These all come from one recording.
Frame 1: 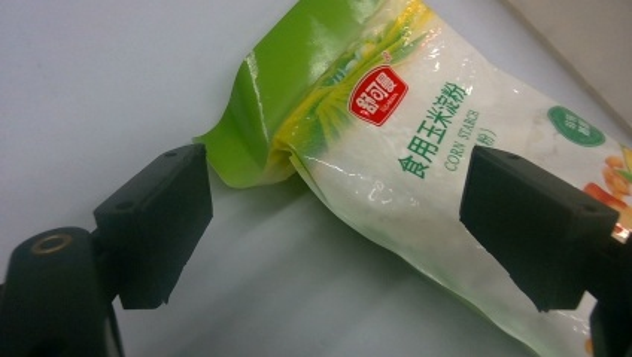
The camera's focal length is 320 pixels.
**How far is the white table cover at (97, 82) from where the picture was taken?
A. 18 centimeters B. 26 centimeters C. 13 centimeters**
C

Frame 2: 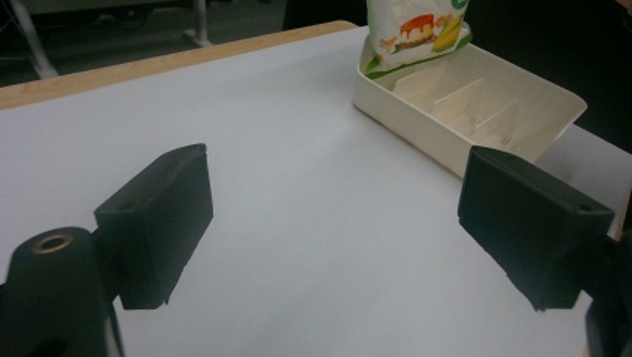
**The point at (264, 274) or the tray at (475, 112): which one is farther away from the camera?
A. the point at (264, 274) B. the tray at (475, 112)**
B

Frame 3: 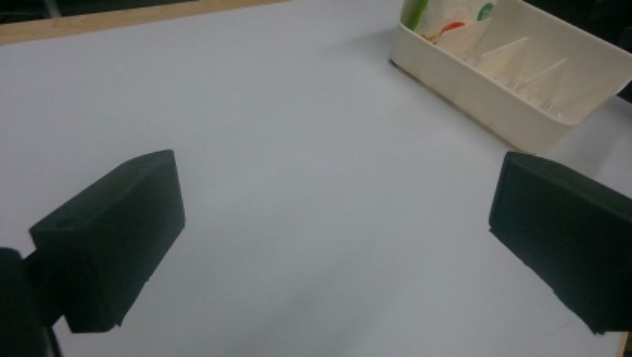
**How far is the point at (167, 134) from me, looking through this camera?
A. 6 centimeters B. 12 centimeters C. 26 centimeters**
C

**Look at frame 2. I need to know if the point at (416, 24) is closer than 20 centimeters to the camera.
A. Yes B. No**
B

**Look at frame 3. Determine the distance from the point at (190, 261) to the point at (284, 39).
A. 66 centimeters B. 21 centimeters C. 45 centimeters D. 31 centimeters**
D

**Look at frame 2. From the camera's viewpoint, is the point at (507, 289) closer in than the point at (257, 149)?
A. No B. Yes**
B

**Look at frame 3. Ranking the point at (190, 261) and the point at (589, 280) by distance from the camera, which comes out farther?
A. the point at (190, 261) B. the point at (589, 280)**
A

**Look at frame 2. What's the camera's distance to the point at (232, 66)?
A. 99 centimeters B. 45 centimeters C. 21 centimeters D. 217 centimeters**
B

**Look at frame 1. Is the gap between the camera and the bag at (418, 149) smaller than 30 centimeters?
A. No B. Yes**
B

